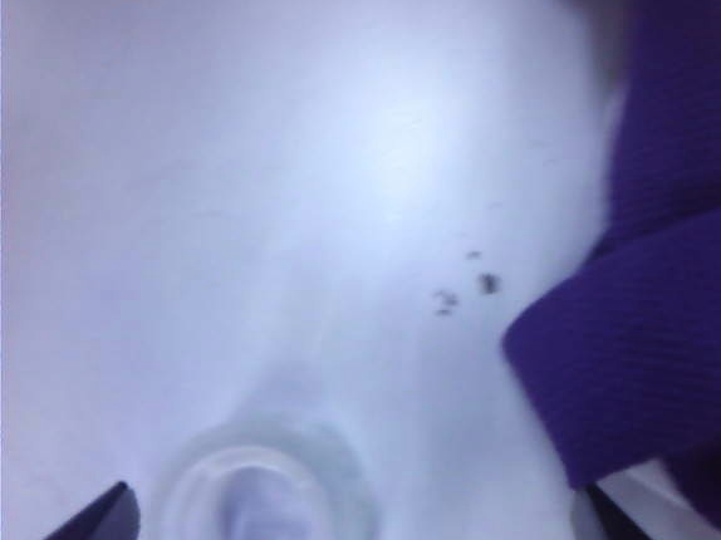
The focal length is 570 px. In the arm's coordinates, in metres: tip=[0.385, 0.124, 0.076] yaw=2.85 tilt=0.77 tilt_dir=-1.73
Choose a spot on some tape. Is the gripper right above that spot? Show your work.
Tape: at (266, 502)
Spot straight below the gripper: (396, 460)
Error right in the picture ≈ -0.032 m
Error up in the picture ≈ -0.011 m
Picture right, in the arm's axes = (cos(yaw), sin(yaw)) = (cos(2.85), sin(2.85)) = (-0.958, 0.287)
Picture up, in the arm's axes = (-sin(yaw), cos(yaw)) = (-0.287, -0.958)
Move = error right * picture right + error up * picture up = -0.032 * (-0.958, 0.287) + (-0.011) * (-0.287, -0.958) = (0.034, 0.001) m
Goal = tip + move = (0.385, 0.124) + (0.034, 0.001) = (0.419, 0.125) m
Length of the move = sqrt(0.034^2 + 0.001^2) = 0.034 m
Lined up (within 0.02 m)? 0.034 >= 0.02, so no
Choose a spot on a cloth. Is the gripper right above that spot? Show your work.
Cloth: at (685, 295)
Spot straight below the gripper: (396, 460)
Error right in the picture ≈ 0.051 m
Error up in the picture ≈ 0.032 m
Picture right, in the arm's axes = (cos(yaw), sin(yaw)) = (cos(2.85), sin(2.85)) = (-0.958, 0.287)
Picture up, in the arm's axes = (-sin(yaw), cos(yaw)) = (-0.287, -0.958)
Move = error right * picture right + error up * picture up = 0.051 * (-0.958, 0.287) + 0.032 * (-0.287, -0.958) = (-0.058, -0.016) m
Goal = tip + move = (0.385, 0.124) + (-0.058, -0.016) = (0.327, 0.108) m
Length of the move = sqrt((-0.058)^2 + (-0.016)^2) = 0.060 m
Lined up (within 0.02 m)? 0.060 >= 0.02, so no
